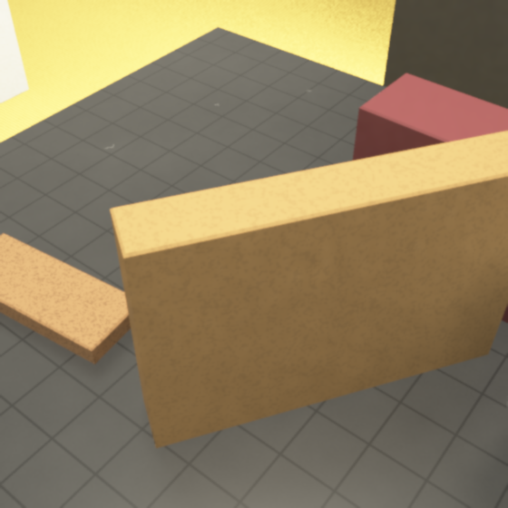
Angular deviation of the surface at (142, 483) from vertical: 90°
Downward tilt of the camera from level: 43°
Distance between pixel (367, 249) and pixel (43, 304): 0.145 meters
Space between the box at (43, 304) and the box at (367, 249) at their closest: 0.027 meters
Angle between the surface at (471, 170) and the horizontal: 0°
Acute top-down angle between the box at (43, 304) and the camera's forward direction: 59°
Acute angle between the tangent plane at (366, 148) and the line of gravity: 0°
